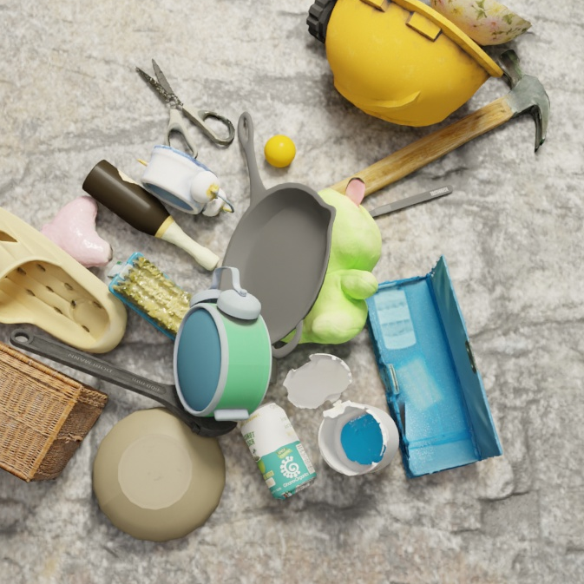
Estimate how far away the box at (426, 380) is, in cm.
89.6
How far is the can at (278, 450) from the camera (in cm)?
89.7
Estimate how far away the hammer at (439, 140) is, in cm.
101.0
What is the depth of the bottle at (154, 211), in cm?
96.1
